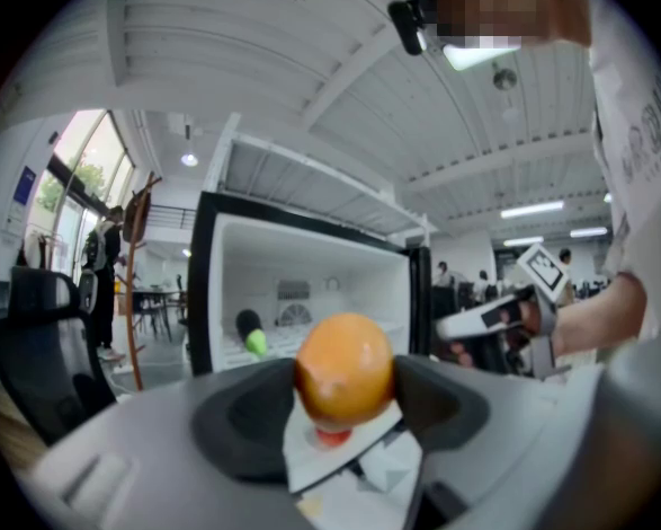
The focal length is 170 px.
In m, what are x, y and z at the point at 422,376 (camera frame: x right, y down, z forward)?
(0.039, 0.047, 0.057)

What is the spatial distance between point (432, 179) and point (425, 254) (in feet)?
8.41

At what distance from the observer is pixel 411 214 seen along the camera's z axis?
4.995 ft

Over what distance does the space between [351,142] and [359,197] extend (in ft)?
3.68

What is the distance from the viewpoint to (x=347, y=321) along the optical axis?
0.10 m

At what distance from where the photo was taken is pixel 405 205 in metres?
2.93

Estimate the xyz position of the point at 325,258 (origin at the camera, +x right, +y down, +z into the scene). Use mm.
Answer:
(-10, -13, 356)

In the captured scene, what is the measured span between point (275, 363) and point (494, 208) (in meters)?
4.57

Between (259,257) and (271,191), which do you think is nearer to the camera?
(259,257)

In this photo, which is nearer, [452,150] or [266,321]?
[266,321]

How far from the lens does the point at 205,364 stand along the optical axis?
13.2 centimetres

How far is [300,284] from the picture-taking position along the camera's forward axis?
1.418 feet

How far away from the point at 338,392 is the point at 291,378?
0.03m

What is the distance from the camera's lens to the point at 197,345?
13.2 cm

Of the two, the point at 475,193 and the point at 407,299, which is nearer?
the point at 407,299

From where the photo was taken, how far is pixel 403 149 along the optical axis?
1.83 m

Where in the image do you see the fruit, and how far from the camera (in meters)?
(345, 367), 0.078 meters

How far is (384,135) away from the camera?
167.1 centimetres
